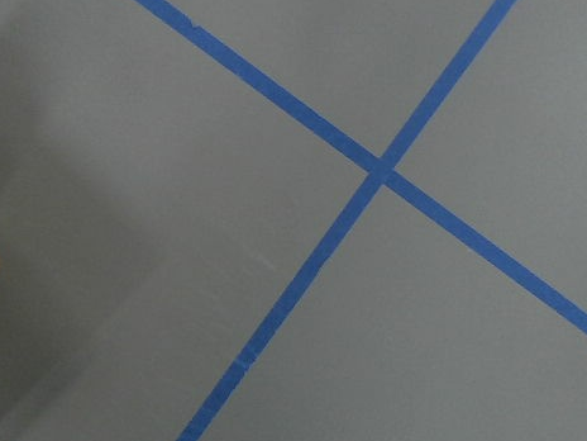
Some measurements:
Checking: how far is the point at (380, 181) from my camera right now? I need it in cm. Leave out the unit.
33.8
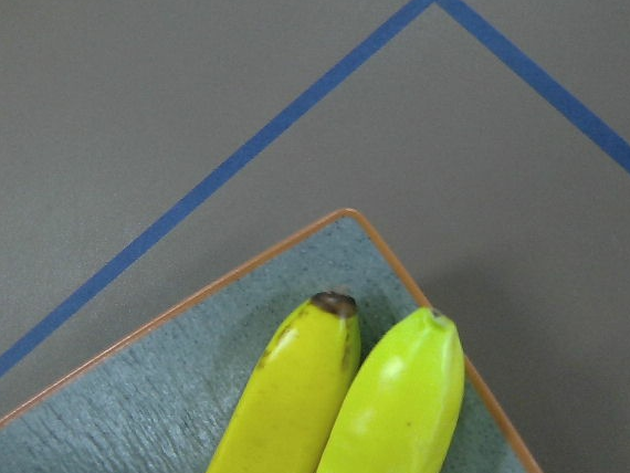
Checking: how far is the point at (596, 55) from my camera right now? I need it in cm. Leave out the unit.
25.0
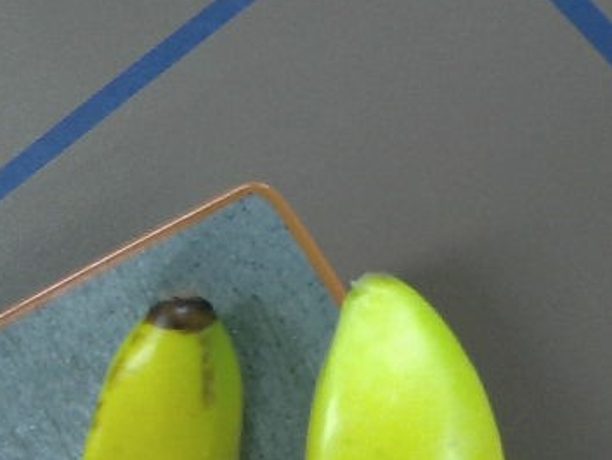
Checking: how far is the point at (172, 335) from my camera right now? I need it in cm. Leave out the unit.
20.0
